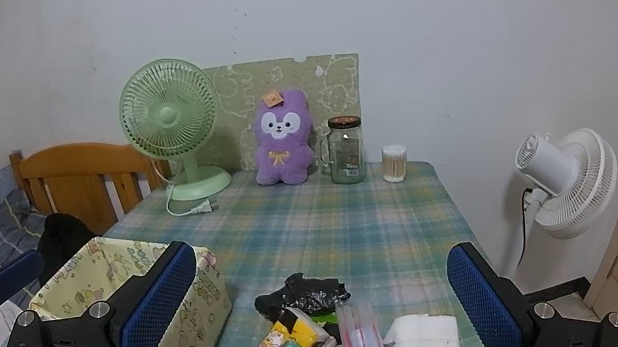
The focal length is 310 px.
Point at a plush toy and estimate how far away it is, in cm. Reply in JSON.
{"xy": [282, 139], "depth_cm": 66.8}
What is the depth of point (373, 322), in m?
0.260
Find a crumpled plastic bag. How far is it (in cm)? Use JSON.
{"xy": [304, 294], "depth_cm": 30.2}
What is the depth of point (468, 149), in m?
0.745
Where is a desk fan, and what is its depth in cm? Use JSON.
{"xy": [170, 124], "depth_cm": 55.0}
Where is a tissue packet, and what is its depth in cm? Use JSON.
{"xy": [290, 344], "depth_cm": 23.6}
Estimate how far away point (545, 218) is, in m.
0.588
